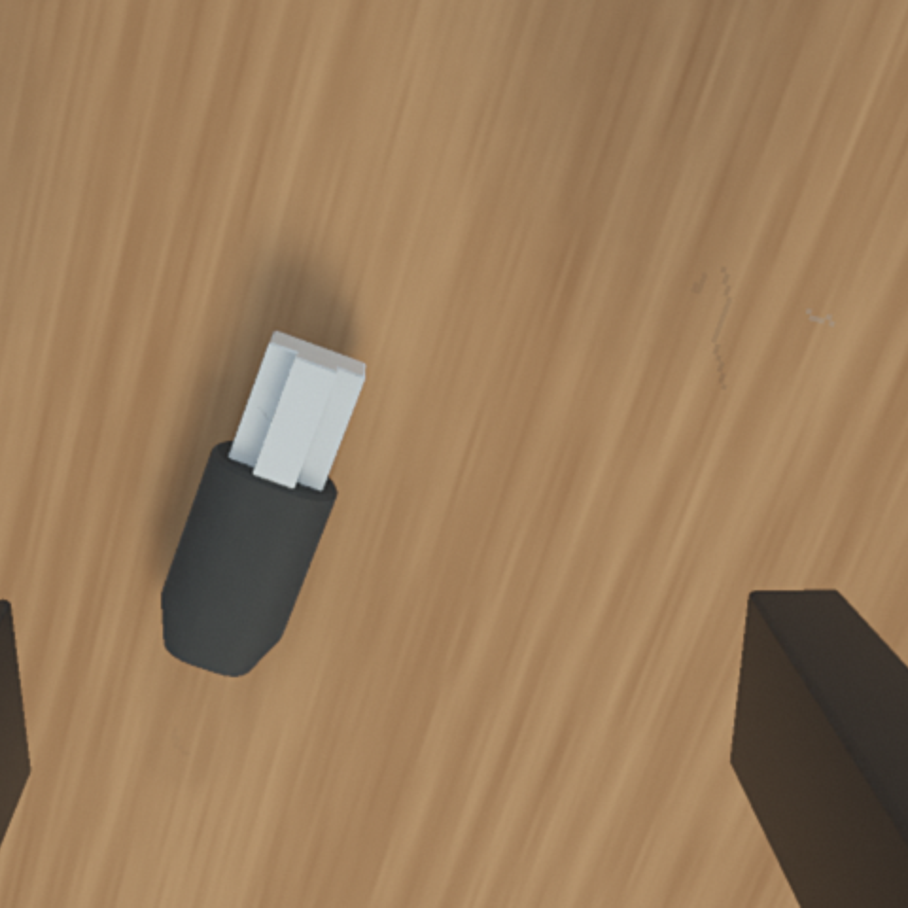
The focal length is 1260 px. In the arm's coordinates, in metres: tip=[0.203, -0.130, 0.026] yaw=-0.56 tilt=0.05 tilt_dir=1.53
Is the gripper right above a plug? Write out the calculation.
Plug: at (260, 511)
Spot straight below the gripper: (383, 525)
Offset right in the image ≈ -0.014 m
Offset up in the image ≈ 0.005 m
Image right, in the arm's axes = (cos(yaw), sin(yaw)) = (cos(-0.56), sin(-0.56)) = (0.847, -0.531)
Image up, in the arm's axes = (-sin(yaw), cos(yaw)) = (0.531, 0.847)
Move = offset right * image right + offset up * image up = -0.014 * (0.847, -0.531) + 0.005 * (0.531, 0.847) = (-0.009, 0.012) m
Goal = tip + move = (0.203, -0.130) + (-0.009, 0.012) = (0.194, -0.118) m
Distance to move = sqrt((-0.009)^2 + 0.012^2) = 0.015 m
Lined up (within 0.02 m)? 0.015 < 0.02, so yes
